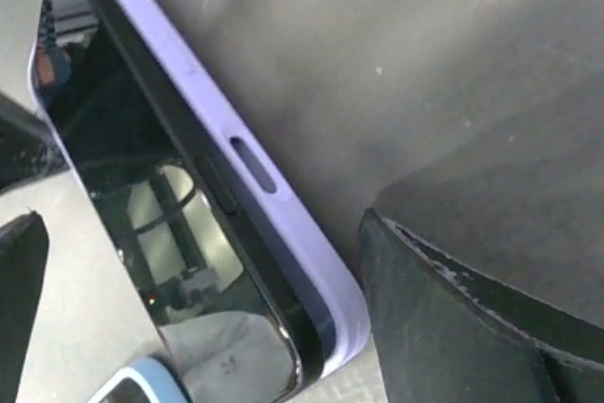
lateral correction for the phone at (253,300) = right
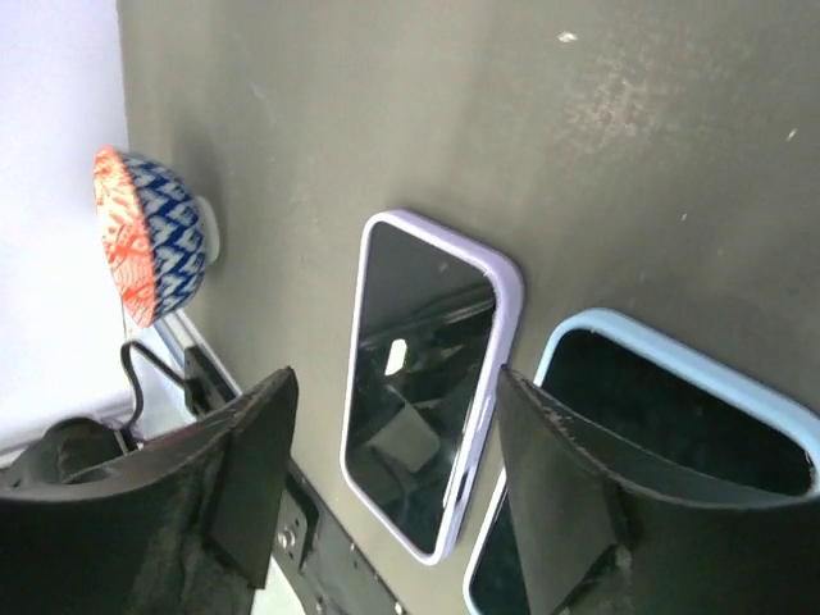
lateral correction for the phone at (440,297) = right
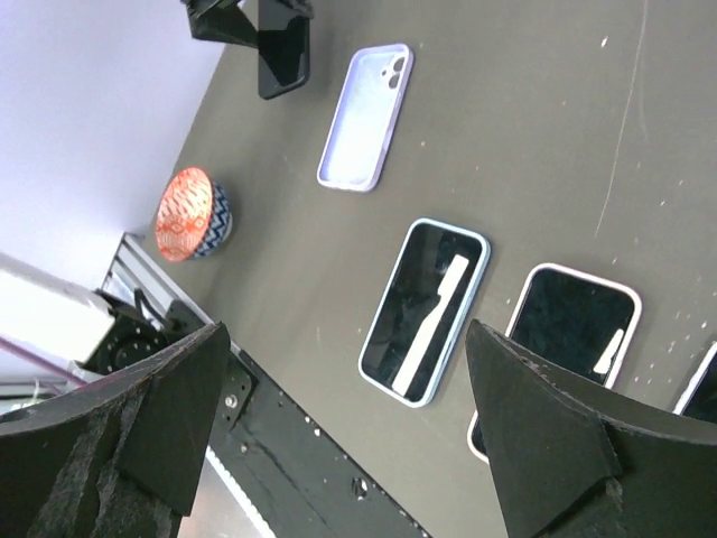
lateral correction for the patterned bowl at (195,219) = left
